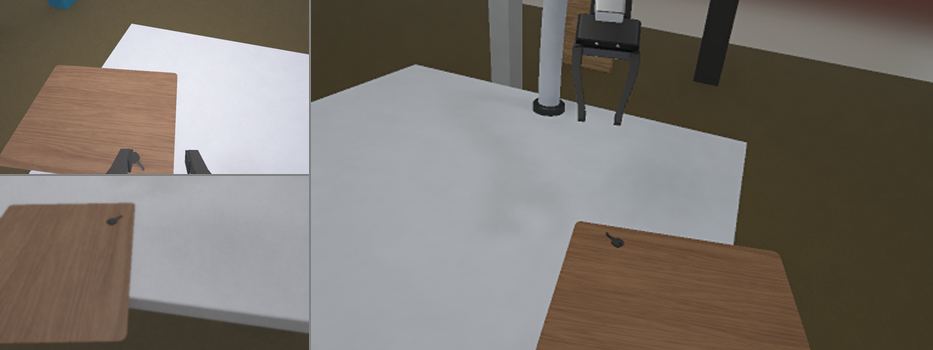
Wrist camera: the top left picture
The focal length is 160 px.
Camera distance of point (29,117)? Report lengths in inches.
15.6 in
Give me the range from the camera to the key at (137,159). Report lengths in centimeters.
33.0 cm
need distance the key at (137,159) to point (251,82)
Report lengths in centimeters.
36.2 cm
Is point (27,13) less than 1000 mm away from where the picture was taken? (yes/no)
no
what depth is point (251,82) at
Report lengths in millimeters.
441 mm
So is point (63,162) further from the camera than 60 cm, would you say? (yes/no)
no
